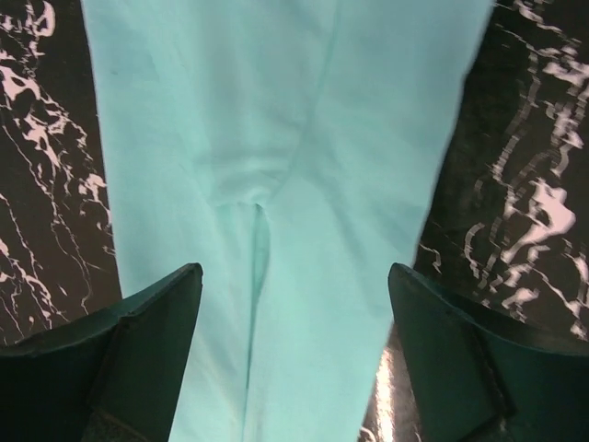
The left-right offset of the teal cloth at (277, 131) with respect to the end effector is 0.01 m to the left.
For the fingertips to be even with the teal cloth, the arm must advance 0.11 m.
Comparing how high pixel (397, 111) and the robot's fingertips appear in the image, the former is higher.
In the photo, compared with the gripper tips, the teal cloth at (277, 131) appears higher.
